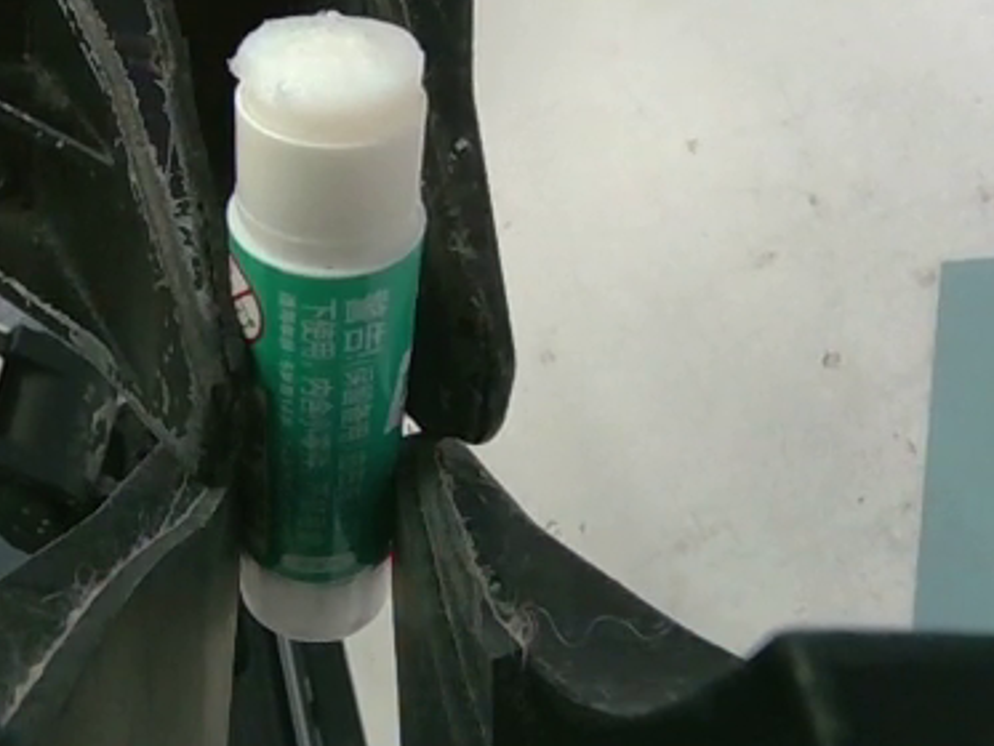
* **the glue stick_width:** 0.017 metres
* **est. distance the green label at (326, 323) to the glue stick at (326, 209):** 0.012 metres
